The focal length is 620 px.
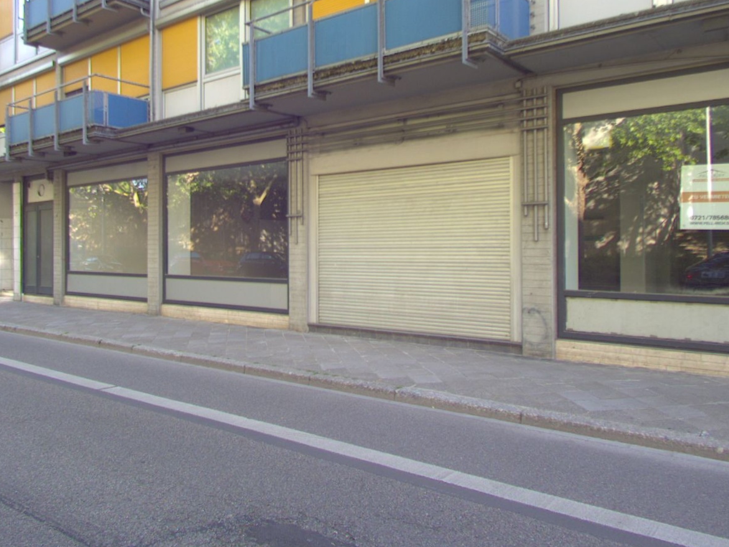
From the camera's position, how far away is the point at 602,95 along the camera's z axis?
25.8 ft

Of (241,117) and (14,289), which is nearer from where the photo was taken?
(241,117)

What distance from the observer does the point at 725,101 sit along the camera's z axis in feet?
23.9

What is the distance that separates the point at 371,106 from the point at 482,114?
1.81m

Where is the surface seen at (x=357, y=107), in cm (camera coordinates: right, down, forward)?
(-12, -253, 971)

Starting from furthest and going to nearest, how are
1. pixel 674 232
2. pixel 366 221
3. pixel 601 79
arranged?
pixel 674 232 → pixel 366 221 → pixel 601 79

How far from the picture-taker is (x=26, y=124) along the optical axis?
1301 cm

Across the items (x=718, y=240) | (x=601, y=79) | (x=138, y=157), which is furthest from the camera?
(x=718, y=240)

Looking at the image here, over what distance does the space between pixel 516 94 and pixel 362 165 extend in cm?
252

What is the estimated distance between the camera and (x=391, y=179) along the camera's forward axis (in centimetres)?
955

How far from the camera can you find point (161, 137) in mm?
11762

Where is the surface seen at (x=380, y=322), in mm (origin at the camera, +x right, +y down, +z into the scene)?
(225, 733, 9751)

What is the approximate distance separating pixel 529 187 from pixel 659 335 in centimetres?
223

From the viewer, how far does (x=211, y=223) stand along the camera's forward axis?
1901 centimetres

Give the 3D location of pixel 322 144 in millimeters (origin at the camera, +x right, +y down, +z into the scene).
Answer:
(-703, -2091, 10245)

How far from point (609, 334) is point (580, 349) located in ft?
1.23

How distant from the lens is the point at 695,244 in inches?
760

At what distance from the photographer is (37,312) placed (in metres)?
13.9

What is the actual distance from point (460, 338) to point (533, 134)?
2816 mm

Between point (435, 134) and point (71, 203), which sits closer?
point (435, 134)

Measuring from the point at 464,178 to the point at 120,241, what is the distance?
10.9 metres

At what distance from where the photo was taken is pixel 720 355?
7.39 metres

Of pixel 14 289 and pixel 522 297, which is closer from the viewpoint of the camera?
pixel 522 297
